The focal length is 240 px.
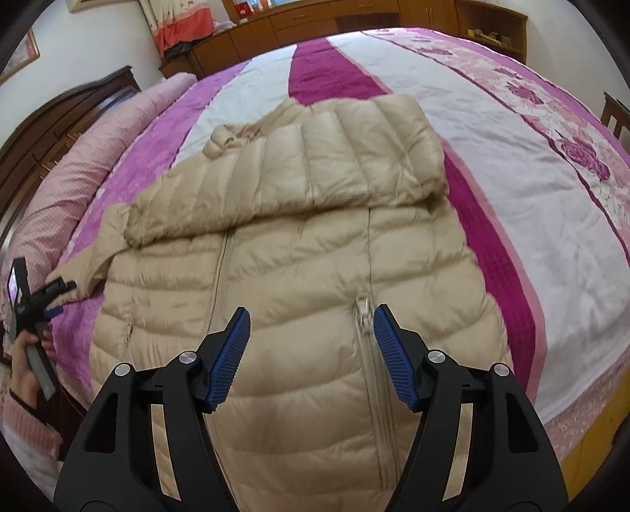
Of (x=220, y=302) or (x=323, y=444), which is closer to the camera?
(x=323, y=444)

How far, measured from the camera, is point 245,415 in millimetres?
129

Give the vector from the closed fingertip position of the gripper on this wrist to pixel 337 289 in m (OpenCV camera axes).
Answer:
(0.016, -0.011, 0.031)

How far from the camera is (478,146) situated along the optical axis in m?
0.22

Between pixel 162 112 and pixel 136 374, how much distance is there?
1.39m

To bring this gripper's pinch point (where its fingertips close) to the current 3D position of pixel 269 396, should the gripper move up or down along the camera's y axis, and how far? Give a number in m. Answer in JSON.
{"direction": "down", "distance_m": 0.057}

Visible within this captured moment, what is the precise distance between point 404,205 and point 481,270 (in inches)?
3.27

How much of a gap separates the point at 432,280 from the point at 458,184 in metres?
0.13

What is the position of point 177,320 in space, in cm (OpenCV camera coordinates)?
(-12.0, 6.2, 18.5)

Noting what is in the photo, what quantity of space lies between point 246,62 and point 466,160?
148.8 centimetres

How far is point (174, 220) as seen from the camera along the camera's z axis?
0.25m

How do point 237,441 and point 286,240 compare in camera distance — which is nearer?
point 237,441

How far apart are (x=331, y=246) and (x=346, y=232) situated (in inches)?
0.66

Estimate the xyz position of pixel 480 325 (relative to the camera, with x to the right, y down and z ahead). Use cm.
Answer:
(10.5, 4.6, 11.6)

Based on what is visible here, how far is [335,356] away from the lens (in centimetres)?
13.8

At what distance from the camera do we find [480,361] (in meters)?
0.11

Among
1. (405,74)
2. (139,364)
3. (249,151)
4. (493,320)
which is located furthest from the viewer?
(405,74)

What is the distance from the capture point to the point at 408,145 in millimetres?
193

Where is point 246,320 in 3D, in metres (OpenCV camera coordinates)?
(-0.032, 0.034, 0.111)

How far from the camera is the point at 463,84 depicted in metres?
0.31

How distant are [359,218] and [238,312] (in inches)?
4.91

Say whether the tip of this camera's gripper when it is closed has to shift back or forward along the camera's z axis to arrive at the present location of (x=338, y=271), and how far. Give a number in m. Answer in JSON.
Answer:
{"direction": "forward", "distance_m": 0.038}

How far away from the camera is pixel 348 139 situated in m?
0.22

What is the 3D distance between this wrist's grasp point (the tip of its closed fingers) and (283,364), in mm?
42

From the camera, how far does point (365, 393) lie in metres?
0.13

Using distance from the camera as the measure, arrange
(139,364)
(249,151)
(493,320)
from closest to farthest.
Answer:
(493,320) → (139,364) → (249,151)

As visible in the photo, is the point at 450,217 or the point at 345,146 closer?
the point at 450,217
